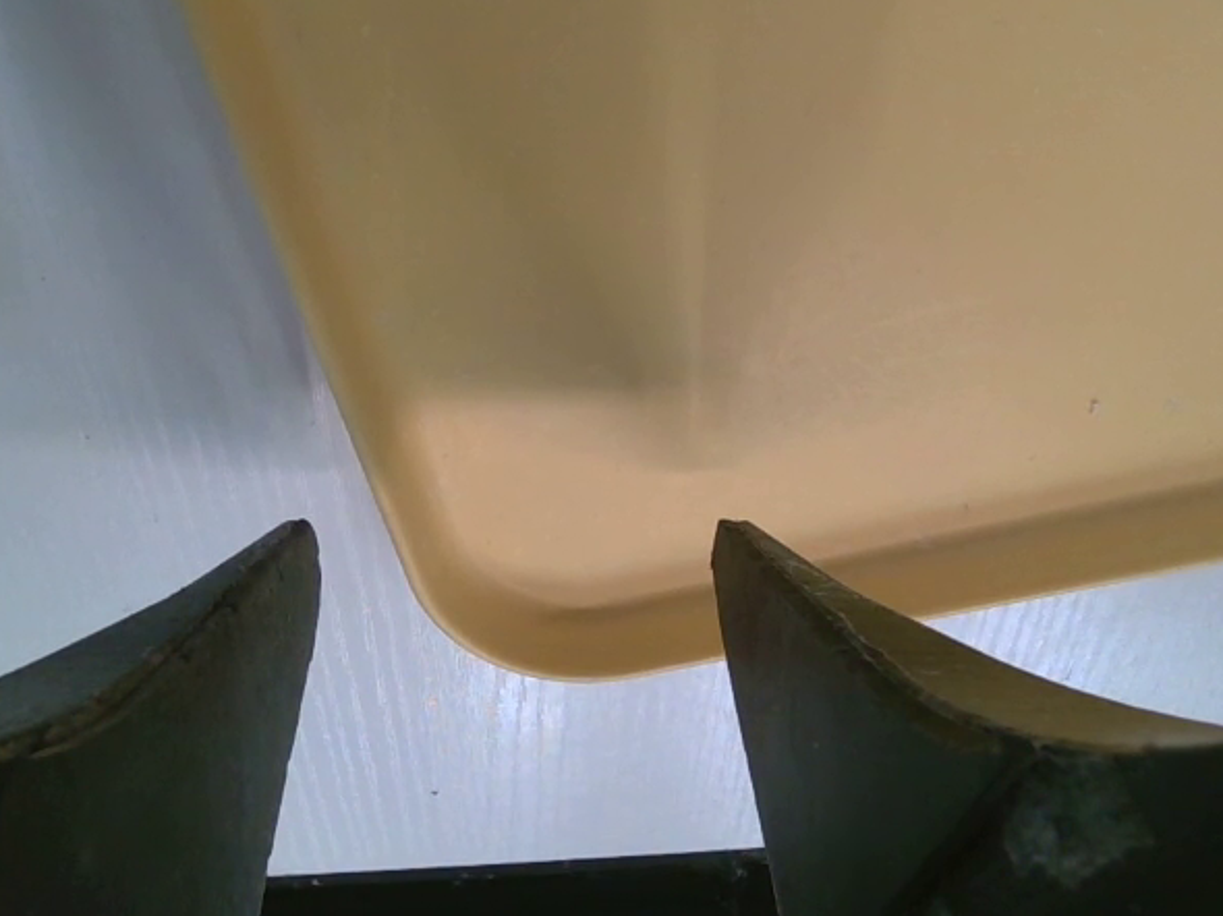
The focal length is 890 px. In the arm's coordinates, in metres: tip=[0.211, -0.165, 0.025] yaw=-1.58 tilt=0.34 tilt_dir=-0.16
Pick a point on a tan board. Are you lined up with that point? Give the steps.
Tan board: at (852, 237)
Where the gripper would land: (510, 477)
Gap right in the picture ~ 0.055 m
Gap up in the picture ~ 0.046 m
Picture right, in the arm's axes = (cos(yaw), sin(yaw)) = (cos(-1.58), sin(-1.58)) = (-0.009, -1.000)
Picture up, in the arm's axes = (-sin(yaw), cos(yaw)) = (1.000, -0.009)
Move = gap right * picture right + gap up * picture up = 0.055 * (-0.009, -1.000) + 0.046 * (1.000, -0.009) = (0.046, -0.055) m
Target = tip + move = (0.211, -0.165) + (0.046, -0.055) = (0.257, -0.220) m
Distance to move = sqrt(0.046**2 + (-0.055)**2) = 0.072 m
Lined up (within 0.02 m)? 0.072 >= 0.02, so no
